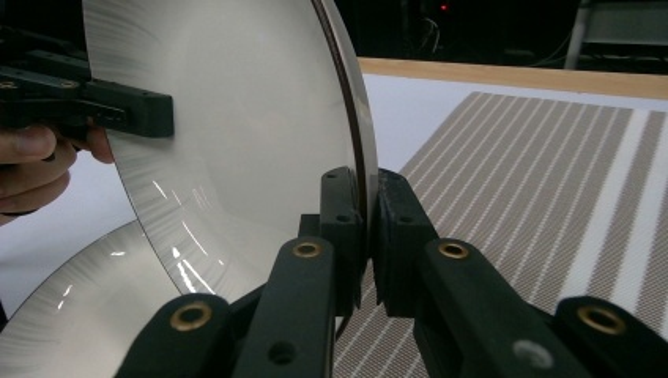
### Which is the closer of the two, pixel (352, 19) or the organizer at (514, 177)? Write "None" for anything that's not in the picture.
None

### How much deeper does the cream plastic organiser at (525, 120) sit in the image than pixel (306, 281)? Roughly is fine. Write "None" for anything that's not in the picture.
None

